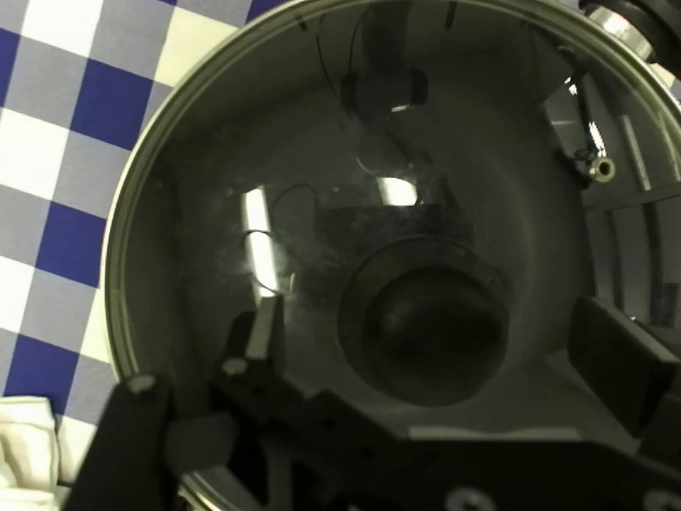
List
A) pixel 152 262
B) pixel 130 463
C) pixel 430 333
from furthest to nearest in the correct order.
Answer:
pixel 152 262 → pixel 430 333 → pixel 130 463

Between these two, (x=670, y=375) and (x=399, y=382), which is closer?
(x=670, y=375)

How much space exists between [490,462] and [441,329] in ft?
0.251

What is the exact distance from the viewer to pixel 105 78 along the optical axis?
305 mm

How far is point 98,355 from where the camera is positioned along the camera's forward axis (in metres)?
0.330

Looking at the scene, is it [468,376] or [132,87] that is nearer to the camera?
[468,376]

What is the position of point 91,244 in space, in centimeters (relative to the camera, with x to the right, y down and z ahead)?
(-15.4, -0.7, 31.9)

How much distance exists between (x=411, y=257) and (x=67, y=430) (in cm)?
28.2

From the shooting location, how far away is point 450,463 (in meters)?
0.083

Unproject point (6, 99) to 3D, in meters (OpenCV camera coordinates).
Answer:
(-0.200, -0.094, 0.307)

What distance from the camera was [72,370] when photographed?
0.331 meters

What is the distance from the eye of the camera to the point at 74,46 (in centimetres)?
30.2

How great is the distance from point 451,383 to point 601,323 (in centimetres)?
4.8

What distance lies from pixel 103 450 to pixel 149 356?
148mm

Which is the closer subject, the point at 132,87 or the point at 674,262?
the point at 674,262

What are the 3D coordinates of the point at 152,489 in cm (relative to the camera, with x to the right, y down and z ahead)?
(-3.0, 3.7, 8.1)

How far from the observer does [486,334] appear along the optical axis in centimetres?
16.6

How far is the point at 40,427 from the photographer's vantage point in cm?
32.7

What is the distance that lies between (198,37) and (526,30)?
0.609 feet

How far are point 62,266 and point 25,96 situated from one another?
0.104 m

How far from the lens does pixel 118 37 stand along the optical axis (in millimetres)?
301

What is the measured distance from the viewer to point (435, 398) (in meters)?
0.168

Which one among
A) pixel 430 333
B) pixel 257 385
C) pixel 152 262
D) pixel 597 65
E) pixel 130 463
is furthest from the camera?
pixel 152 262
